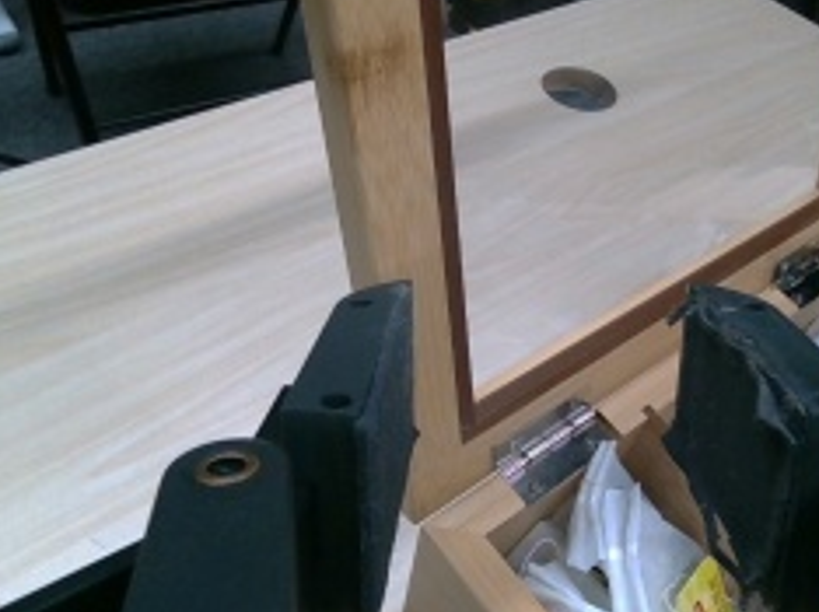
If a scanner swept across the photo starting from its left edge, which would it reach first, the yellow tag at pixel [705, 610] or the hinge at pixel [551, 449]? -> the hinge
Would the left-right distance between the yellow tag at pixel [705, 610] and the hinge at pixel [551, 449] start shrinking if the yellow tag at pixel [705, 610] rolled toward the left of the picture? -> yes
